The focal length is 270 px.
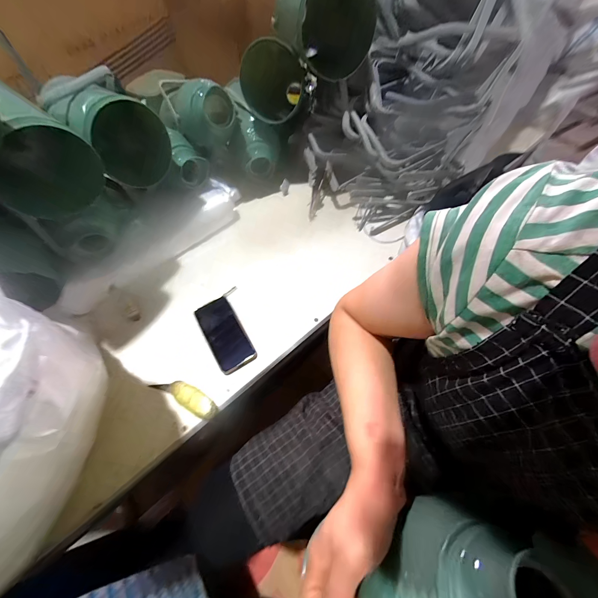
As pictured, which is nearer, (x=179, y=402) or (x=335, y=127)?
(x=179, y=402)

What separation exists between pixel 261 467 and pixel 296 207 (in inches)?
24.68

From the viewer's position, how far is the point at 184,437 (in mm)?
480

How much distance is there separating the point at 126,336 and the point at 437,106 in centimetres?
85.5

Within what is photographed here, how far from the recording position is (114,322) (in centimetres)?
60.6

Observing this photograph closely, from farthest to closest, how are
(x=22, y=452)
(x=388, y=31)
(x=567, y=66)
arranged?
(x=567, y=66)
(x=388, y=31)
(x=22, y=452)

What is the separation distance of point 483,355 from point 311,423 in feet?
1.063

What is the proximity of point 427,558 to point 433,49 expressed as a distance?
0.824 m

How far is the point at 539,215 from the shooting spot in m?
0.162

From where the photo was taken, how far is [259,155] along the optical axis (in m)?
0.721

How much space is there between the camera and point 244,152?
71.7 cm

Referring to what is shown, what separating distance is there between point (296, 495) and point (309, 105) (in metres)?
0.946

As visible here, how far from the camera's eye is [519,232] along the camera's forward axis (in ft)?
0.541

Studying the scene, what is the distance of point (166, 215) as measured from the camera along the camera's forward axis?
65.4cm

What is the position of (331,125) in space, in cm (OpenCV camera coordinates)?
(8.4, -44.6, 68.6)

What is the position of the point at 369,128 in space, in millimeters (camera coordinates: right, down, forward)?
(166, -400, 626)

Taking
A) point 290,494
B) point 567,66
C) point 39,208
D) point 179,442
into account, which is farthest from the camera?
point 567,66

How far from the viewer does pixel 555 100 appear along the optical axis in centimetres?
85.9

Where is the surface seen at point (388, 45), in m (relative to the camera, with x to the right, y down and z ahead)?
(0.207, -0.586, 0.620)

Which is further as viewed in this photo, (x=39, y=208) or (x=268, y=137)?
(x=268, y=137)

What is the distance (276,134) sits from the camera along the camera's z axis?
2.305 feet

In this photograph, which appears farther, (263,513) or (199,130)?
(199,130)

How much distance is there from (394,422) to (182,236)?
0.631 m
